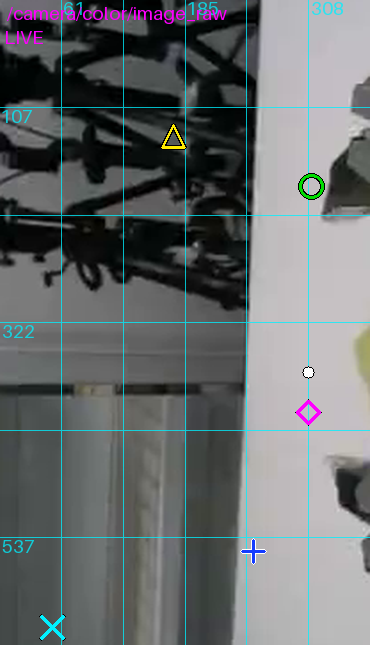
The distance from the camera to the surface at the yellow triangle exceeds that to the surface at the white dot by 67.4 cm.
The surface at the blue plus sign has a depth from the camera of 50.6 cm.
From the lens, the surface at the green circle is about 43.7 cm away.
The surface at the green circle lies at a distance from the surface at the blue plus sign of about 31.1 cm.
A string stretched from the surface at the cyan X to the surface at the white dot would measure 114.1 cm.
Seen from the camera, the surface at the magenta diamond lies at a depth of 43.0 cm.
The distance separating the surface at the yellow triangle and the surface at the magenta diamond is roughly 79.8 cm.
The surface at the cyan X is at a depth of 129.3 cm.
